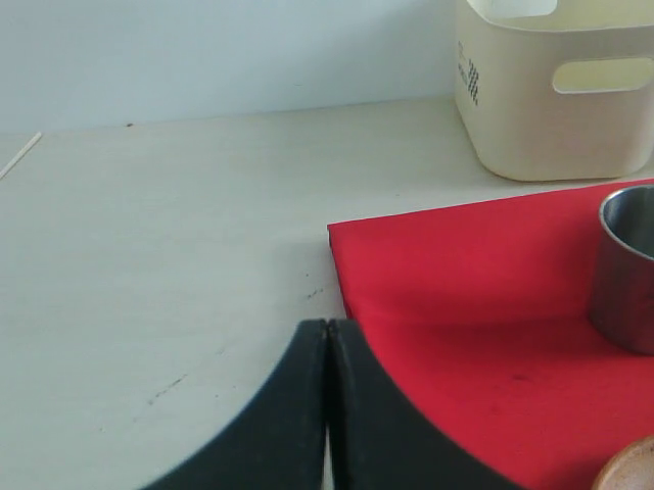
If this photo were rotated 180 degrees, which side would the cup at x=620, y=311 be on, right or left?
Left

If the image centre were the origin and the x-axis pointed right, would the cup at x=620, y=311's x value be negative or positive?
Positive

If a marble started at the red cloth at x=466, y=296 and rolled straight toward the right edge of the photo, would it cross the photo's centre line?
No

